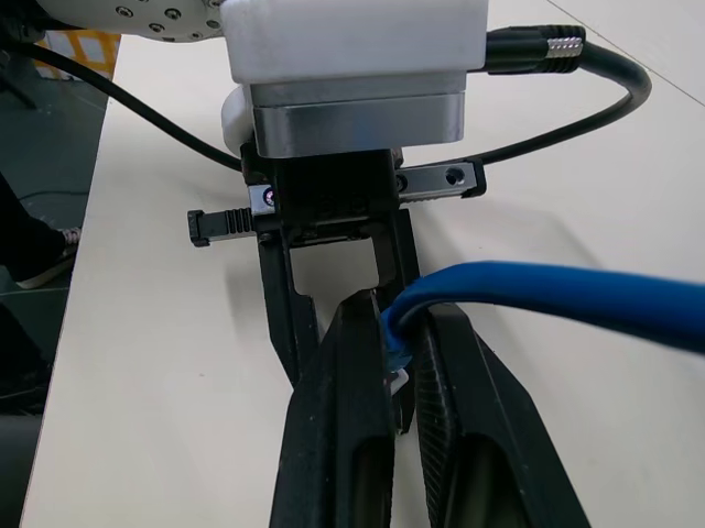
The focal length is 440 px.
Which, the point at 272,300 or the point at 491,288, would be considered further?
the point at 272,300

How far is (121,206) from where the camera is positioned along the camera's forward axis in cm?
22.6

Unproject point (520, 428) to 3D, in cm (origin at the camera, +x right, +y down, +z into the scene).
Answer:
(2.4, 2.3, 6.1)

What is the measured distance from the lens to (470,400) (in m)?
0.063

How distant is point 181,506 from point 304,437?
108 mm

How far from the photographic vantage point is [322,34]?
0.245 ft

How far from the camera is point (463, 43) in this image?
0.260ft

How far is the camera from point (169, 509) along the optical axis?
0.140 m

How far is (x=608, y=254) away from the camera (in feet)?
0.683

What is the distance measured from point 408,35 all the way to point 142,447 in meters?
0.154

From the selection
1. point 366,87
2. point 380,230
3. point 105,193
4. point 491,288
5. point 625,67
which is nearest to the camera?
point 491,288

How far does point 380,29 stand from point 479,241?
0.150m

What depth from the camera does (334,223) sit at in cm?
13.6

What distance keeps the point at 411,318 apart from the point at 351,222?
0.213 ft

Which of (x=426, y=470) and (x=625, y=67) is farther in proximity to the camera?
(x=625, y=67)

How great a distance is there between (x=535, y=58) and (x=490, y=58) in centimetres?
1.1

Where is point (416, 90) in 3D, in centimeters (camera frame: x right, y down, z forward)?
(1.3, -3.4, 8.4)

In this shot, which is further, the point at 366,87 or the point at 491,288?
the point at 366,87

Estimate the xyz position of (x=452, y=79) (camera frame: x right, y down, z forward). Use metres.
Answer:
(0.020, -0.036, 0.084)

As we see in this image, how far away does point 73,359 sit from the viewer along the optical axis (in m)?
0.173

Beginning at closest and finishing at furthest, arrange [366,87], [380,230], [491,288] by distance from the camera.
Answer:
[491,288] < [366,87] < [380,230]

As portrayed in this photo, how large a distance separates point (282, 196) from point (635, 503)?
0.152 meters

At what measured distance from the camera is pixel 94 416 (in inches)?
6.25
